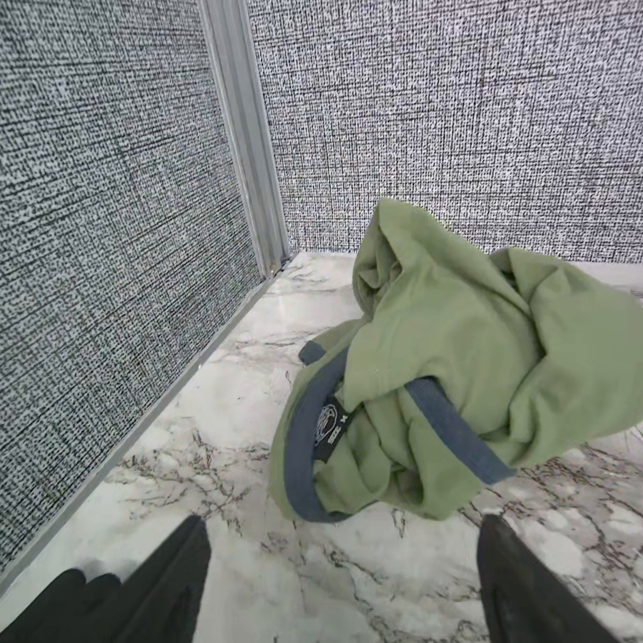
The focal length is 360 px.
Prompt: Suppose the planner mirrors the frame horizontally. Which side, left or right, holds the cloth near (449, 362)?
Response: Left

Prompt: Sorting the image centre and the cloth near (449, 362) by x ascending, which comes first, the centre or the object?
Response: The centre

